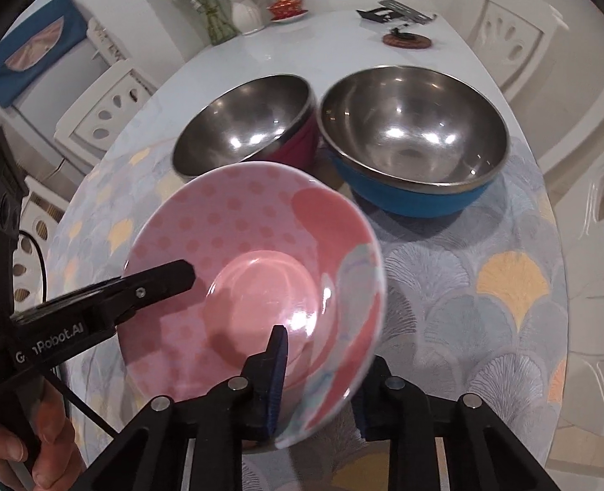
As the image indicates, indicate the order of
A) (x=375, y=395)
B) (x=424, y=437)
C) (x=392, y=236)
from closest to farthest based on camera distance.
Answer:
1. (x=424, y=437)
2. (x=375, y=395)
3. (x=392, y=236)

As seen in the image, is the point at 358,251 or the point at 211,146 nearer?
the point at 358,251

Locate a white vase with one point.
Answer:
(246,12)

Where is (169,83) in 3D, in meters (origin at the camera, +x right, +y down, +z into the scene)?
(-0.369, -0.460, 0.546)

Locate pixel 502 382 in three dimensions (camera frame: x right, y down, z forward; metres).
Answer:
(0.116, 0.076, 0.098)

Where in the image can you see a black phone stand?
(396, 14)

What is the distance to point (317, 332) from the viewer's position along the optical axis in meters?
0.141

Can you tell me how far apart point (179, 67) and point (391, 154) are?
86.2 cm

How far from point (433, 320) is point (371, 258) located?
7.2 cm

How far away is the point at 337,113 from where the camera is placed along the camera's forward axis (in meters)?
0.149

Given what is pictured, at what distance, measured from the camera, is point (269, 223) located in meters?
0.155

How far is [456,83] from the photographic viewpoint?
12.9 centimetres

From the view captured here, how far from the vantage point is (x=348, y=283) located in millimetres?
116

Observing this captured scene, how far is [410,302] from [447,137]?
0.114 meters

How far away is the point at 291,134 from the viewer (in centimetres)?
14.3

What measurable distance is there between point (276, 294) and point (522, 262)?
16.7cm

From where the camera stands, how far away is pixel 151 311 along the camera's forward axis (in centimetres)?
12.8

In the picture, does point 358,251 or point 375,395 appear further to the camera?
point 358,251

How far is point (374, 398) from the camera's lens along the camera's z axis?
0.069 meters

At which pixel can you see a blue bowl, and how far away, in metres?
(413, 139), 0.164 metres

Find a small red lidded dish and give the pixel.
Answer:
[285,8]
